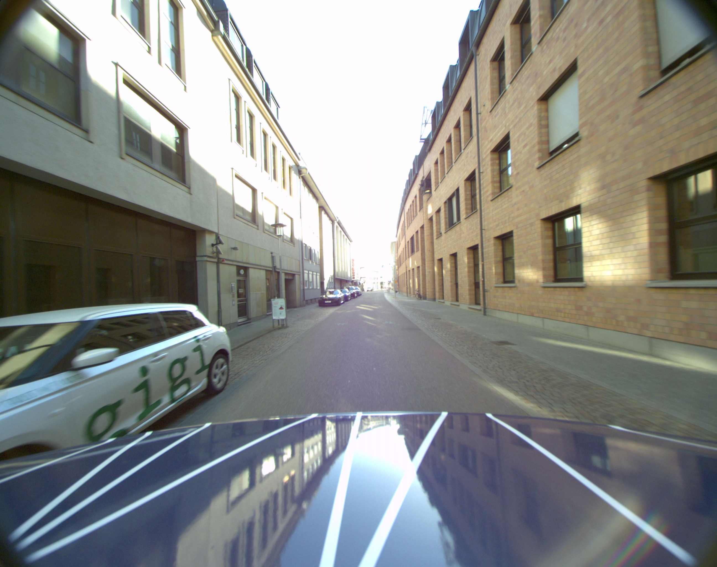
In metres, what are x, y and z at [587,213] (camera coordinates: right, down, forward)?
(5.60, -1.80, 6.19)

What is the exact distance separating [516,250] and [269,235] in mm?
12776

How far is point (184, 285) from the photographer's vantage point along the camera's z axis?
904 centimetres

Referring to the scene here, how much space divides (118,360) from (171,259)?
21.4 ft

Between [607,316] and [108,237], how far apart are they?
12.1 metres

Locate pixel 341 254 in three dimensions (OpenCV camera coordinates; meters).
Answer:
(-3.29, -5.70, 45.35)

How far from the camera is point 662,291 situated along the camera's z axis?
4.80m

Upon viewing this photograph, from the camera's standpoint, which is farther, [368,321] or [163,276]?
[368,321]

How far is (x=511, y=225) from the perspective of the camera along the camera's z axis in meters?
9.50

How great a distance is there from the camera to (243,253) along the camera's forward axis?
12076 millimetres

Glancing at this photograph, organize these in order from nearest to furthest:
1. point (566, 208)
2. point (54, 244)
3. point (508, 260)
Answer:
1. point (54, 244)
2. point (566, 208)
3. point (508, 260)

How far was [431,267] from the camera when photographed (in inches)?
883

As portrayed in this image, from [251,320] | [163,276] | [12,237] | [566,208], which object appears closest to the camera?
[12,237]

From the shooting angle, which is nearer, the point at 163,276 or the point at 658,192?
the point at 658,192

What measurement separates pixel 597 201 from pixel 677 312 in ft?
9.30

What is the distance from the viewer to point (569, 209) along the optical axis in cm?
672

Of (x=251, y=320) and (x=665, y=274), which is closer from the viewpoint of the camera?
(x=665, y=274)

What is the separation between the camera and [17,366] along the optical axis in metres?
2.79

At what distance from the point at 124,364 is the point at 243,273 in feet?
32.4

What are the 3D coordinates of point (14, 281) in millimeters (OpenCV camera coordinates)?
(-6284, -94, 4578)

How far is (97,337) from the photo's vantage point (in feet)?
8.05

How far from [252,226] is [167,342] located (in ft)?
35.3

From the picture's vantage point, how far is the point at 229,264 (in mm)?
10818
